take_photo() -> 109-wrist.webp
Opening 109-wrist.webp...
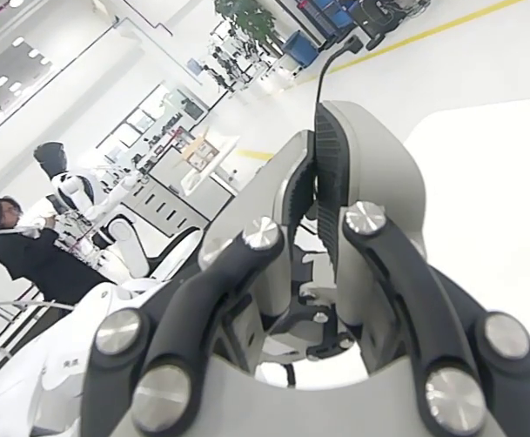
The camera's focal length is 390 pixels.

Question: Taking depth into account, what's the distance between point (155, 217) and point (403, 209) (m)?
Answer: 3.77

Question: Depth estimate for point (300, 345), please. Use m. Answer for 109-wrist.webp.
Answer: 0.24

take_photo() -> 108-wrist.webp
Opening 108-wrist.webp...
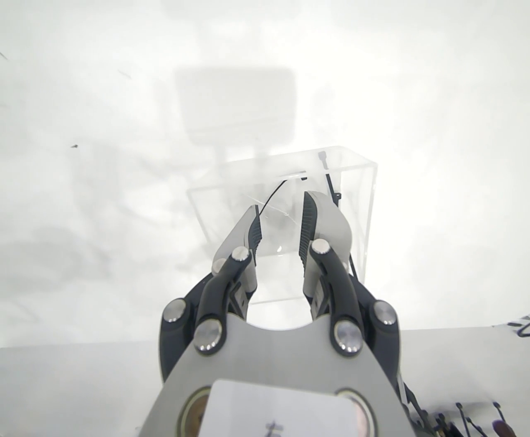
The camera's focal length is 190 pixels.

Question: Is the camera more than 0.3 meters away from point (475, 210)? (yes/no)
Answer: no

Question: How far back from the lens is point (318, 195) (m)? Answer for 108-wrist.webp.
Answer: 0.11

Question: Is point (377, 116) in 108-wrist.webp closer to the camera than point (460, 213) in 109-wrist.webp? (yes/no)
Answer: yes

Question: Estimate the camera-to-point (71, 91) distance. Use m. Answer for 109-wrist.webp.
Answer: 6.51

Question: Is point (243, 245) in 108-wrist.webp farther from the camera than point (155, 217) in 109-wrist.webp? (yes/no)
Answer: no

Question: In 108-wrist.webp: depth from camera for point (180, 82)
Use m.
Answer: 0.11

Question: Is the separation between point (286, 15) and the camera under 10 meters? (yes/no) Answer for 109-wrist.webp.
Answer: yes

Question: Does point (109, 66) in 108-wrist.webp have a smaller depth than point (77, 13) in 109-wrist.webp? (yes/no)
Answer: yes

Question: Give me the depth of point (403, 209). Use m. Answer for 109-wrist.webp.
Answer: 0.10

